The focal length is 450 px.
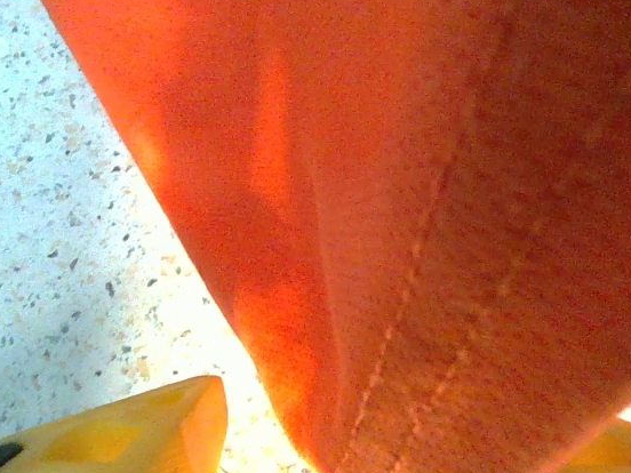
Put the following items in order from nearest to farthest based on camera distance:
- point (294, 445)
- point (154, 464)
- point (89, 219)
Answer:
point (154, 464) < point (294, 445) < point (89, 219)

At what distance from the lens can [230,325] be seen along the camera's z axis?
119 millimetres

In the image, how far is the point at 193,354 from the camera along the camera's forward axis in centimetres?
12.0

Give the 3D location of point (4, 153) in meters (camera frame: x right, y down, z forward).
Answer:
(-0.098, -0.026, 0.143)

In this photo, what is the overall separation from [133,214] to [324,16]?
0.076m

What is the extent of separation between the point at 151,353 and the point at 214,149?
58 millimetres

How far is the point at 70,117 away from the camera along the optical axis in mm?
142

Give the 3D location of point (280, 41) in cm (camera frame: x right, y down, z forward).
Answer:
(-0.9, -5.2, 11.9)

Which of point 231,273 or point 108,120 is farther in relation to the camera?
point 108,120

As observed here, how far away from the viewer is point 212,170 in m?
0.121

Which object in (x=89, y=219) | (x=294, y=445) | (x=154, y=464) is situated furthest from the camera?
(x=89, y=219)

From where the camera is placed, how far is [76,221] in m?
0.134

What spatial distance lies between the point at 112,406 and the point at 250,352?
0.138 feet

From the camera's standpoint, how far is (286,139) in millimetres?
115

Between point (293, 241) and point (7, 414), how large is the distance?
0.094 m

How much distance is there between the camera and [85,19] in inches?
5.45

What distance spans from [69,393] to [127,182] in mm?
61

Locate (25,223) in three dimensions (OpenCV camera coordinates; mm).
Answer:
(-88, -4, 137)

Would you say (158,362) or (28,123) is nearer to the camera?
(158,362)

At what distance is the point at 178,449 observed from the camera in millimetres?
70

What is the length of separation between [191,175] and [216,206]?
0.46 inches

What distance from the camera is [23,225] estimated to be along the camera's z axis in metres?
0.137

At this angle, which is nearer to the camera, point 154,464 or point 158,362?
point 154,464
